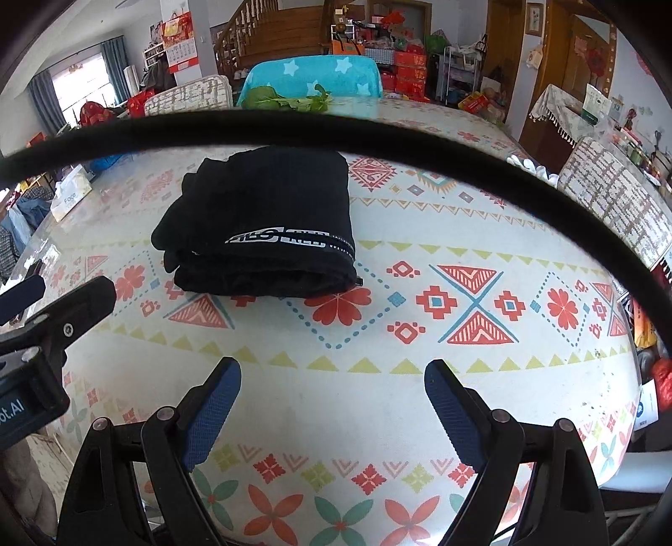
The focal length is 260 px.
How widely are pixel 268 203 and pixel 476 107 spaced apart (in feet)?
11.238

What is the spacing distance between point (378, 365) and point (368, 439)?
5.5cm

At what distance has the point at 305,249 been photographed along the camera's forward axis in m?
0.173

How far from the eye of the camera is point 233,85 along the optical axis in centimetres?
229.0

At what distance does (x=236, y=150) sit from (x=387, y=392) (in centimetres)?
44.9

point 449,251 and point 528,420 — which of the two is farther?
point 449,251

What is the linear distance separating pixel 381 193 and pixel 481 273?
5.98 inches

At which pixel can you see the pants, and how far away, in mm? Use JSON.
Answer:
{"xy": [269, 203], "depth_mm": 196}

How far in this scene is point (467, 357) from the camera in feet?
0.591

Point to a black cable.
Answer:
(336, 126)

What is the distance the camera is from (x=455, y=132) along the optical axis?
16.91 inches

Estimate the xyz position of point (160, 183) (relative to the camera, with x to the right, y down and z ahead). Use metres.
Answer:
(-0.310, -0.192, 0.361)

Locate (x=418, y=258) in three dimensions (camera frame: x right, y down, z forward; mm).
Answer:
(83, -30, 237)

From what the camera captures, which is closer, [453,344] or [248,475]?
[248,475]

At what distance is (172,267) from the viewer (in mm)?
217

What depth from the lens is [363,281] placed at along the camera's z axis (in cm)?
22.5

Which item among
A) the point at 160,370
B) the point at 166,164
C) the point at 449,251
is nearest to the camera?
the point at 160,370

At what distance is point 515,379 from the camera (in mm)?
164

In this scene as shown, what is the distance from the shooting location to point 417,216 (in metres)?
0.271
